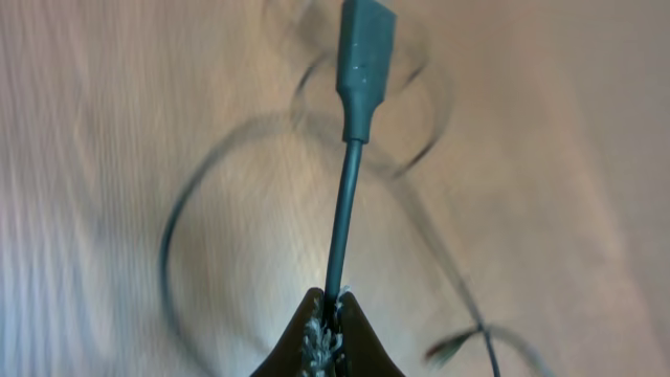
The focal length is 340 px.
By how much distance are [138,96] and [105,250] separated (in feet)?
0.389

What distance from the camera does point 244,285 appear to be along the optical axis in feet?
0.825

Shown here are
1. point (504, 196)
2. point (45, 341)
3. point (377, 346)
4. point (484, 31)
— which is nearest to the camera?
point (377, 346)

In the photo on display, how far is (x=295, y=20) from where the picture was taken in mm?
338

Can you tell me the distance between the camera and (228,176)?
0.270 metres

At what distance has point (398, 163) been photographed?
13.09 inches

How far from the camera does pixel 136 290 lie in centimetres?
22.6

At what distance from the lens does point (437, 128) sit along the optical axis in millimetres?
363

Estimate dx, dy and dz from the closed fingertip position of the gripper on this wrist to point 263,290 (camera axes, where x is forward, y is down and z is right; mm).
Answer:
(160, 42, -54)

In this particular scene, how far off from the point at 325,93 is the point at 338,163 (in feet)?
0.234

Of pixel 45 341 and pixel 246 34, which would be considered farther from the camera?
pixel 246 34

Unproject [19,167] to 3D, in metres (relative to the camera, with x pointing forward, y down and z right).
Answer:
(0.222, -0.015, -0.209)

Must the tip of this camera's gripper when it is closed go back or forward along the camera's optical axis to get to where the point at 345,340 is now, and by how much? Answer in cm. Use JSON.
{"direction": "back", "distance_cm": 2.9}

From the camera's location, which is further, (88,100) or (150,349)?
(88,100)

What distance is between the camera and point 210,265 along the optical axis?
0.247m

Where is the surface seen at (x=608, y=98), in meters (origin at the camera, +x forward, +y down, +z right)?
(0.426, -0.114, 0.345)

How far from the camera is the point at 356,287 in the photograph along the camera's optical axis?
0.924 ft

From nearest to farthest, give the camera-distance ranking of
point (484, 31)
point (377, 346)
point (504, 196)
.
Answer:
point (377, 346), point (504, 196), point (484, 31)

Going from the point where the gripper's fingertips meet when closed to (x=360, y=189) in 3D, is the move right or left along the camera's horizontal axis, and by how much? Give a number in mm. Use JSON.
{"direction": "right", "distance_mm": 23}

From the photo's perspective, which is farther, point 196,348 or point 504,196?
point 504,196

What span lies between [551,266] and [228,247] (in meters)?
0.335

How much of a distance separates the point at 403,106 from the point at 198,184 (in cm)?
21.7

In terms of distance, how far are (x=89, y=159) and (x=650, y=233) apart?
1.887 feet

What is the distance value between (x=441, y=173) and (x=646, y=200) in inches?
10.80

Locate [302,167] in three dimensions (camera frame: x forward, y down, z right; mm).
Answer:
(296, -19, -29)

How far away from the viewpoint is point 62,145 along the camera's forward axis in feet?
0.768

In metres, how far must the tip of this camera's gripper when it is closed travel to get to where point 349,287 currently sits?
0.190
